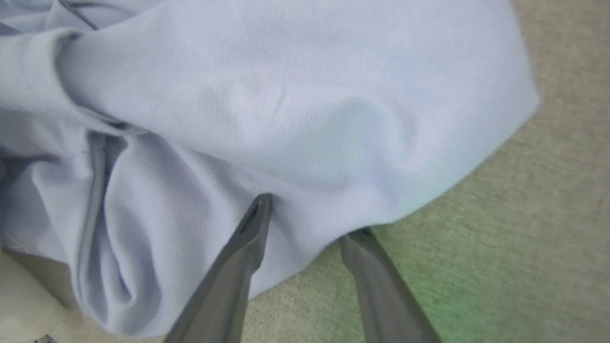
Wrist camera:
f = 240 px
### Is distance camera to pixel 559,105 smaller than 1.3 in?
No.

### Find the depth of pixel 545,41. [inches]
Around 3.0 in.

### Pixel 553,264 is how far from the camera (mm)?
71 mm from the camera.

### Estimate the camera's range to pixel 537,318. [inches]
Roughly 2.8 in.

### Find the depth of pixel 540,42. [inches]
3.0 in, roughly.

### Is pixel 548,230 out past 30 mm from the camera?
Yes.

